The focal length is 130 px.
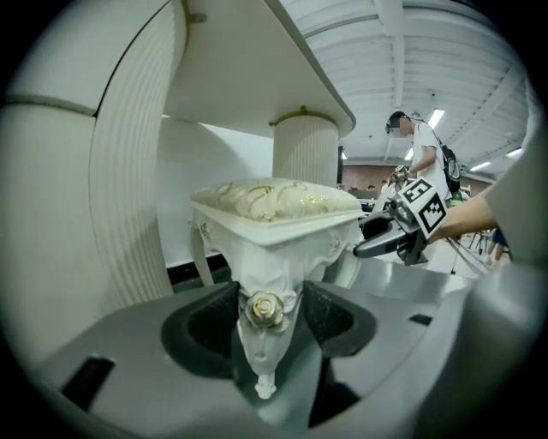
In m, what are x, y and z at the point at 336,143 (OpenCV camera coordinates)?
(0.251, -0.297, 0.438)

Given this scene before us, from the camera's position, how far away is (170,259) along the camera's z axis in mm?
470

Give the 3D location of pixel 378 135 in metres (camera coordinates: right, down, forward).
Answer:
(3.194, -2.534, 2.888)

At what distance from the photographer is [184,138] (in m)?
0.428

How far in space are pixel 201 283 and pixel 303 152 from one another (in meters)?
0.703

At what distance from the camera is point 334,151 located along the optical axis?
0.431 meters

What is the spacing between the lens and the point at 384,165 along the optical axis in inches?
165.71

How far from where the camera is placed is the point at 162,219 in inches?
16.75

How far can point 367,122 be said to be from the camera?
2.426 meters

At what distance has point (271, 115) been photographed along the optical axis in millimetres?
423

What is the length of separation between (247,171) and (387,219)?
26.85 inches

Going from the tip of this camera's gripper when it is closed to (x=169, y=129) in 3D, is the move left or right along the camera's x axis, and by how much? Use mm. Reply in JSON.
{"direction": "left", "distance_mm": 423}

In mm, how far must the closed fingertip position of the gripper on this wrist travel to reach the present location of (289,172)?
394

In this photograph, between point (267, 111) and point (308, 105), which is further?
point (267, 111)

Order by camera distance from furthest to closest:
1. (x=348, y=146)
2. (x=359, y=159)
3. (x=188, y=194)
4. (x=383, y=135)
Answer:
(x=359, y=159)
(x=348, y=146)
(x=383, y=135)
(x=188, y=194)

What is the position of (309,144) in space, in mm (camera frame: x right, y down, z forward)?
(123, -253, 396)

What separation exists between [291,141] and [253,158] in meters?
0.375

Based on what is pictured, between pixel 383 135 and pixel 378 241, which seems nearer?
pixel 378 241

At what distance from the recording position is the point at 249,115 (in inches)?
16.74

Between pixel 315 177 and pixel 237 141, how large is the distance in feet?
1.583

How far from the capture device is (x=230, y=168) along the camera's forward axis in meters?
0.629

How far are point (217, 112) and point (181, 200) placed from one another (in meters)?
0.381

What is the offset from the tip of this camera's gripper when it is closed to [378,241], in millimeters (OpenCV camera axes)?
(171, -15, 72)

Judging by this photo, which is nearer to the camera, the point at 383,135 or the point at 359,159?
the point at 383,135

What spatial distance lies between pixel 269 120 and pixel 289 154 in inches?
7.99

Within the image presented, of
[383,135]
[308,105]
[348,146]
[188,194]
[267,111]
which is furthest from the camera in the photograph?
[348,146]
